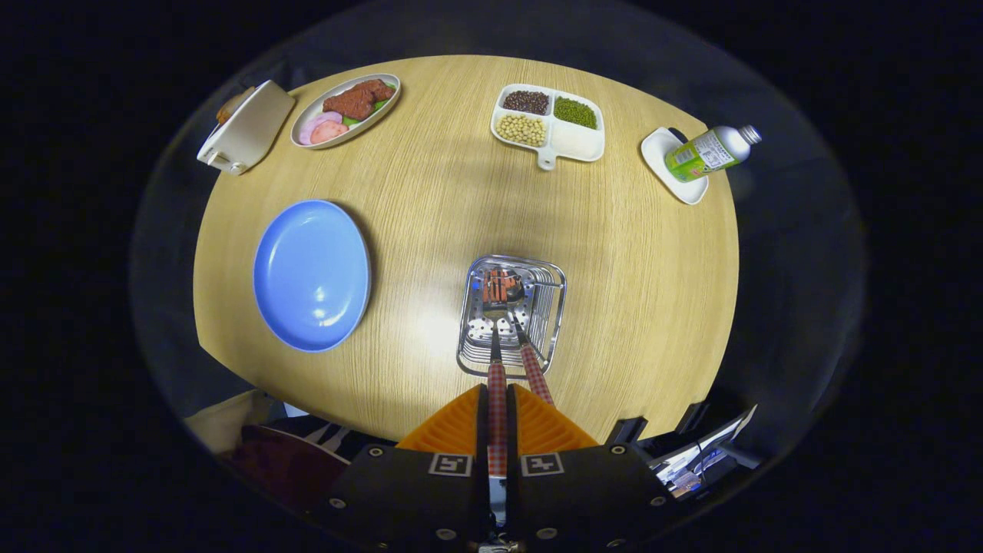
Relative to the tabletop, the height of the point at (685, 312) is 0.000 meters.
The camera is 0.274 meters above the tabletop.
